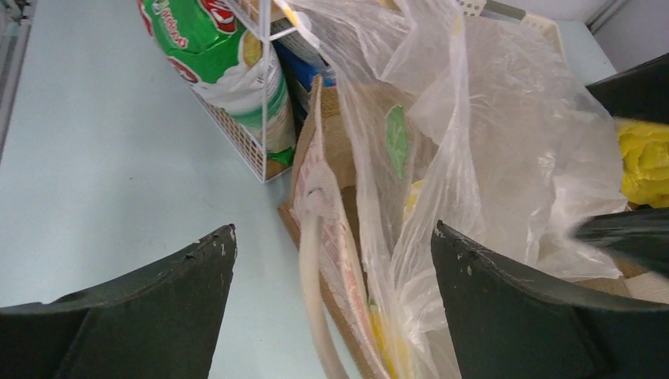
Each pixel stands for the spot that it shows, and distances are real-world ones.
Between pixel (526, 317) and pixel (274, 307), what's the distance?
around 362 millimeters
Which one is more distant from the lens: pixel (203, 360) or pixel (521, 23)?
pixel (521, 23)
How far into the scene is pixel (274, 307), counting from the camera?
around 400 millimeters
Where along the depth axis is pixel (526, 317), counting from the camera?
around 76 millimeters
